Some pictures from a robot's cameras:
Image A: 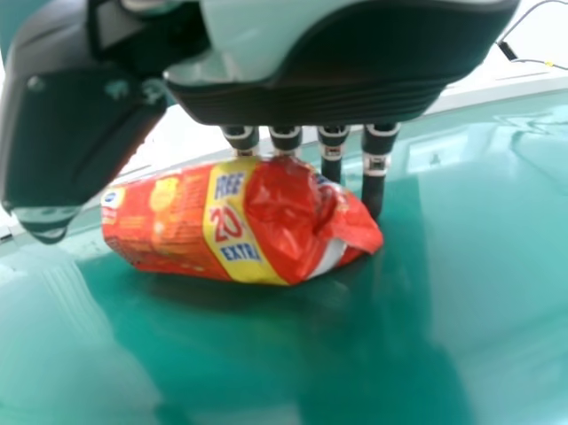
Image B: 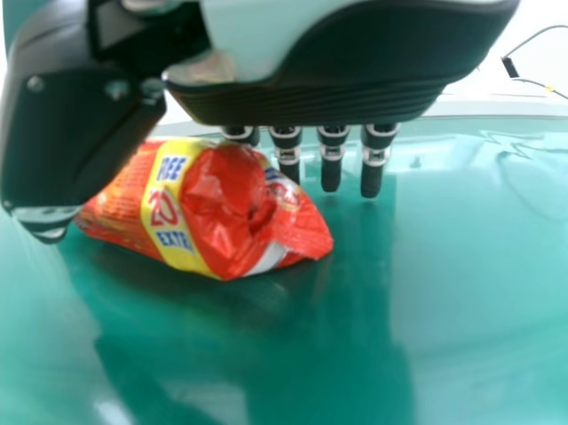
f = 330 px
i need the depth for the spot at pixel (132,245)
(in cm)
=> About 12.6 cm from the camera.
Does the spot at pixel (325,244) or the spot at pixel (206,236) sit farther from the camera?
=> I think the spot at pixel (325,244).
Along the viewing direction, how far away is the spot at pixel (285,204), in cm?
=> 11.3 cm or so.
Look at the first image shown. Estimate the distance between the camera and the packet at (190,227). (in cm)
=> Around 11.8 cm.
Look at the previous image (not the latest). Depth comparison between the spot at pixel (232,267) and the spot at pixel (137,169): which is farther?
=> The farther one is the spot at pixel (137,169).
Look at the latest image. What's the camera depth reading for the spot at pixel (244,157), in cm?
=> The spot at pixel (244,157) sits about 10.2 cm away.
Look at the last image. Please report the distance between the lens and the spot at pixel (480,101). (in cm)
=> Somewhere near 39.3 cm.
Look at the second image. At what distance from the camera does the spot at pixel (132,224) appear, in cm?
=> 10.9 cm, roughly.
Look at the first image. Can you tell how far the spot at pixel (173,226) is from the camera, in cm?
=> Somewhere near 12.4 cm.
